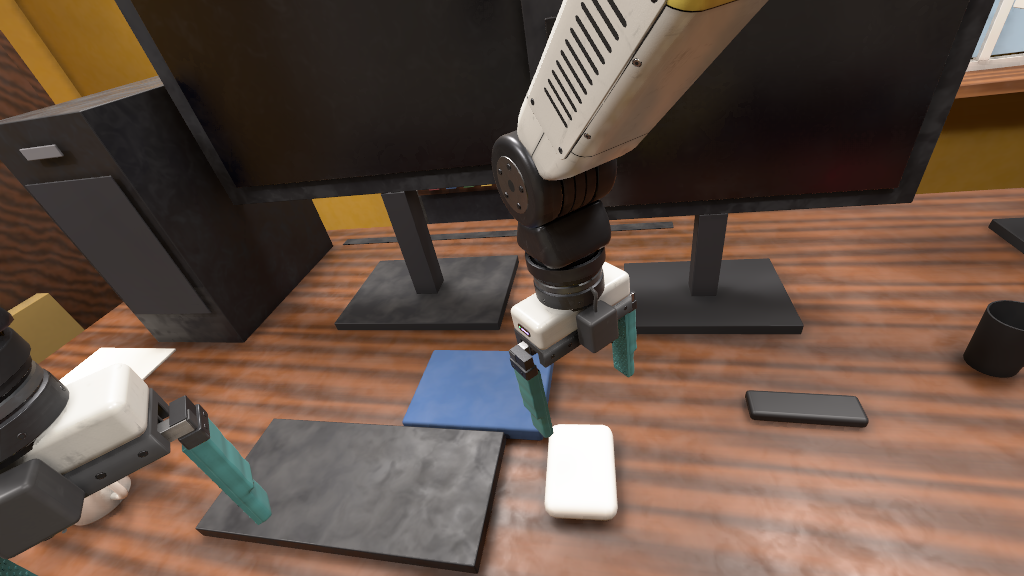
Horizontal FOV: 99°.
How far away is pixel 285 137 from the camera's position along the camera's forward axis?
77.6 cm

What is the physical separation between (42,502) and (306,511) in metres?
0.424

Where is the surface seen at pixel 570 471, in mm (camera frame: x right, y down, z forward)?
(75, 237, 565)

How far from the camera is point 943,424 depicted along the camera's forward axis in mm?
567

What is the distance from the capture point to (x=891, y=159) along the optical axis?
607 millimetres

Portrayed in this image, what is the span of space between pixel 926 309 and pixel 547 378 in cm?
63.9

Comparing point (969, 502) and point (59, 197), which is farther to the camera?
point (59, 197)

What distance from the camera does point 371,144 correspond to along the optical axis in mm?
756

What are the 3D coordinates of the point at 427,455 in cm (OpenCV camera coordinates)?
(-12.1, 24.0, 62.8)

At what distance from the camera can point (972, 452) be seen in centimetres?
53.4

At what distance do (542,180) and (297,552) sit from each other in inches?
22.78

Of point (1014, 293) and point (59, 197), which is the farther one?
point (59, 197)

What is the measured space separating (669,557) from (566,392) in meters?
0.267

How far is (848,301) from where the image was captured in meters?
0.768

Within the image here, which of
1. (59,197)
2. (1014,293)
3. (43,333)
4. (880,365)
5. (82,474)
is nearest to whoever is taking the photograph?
(82,474)

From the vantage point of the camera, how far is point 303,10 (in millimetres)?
645

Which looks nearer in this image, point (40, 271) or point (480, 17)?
point (480, 17)

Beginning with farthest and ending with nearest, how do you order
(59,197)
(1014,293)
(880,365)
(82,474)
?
(59,197) > (1014,293) > (880,365) > (82,474)

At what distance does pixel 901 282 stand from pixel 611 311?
730 mm

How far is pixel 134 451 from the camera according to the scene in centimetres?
24.9

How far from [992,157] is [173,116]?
8.781ft

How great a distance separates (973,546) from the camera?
0.459m

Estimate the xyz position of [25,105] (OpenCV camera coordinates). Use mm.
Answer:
(-1486, -558, 1338)
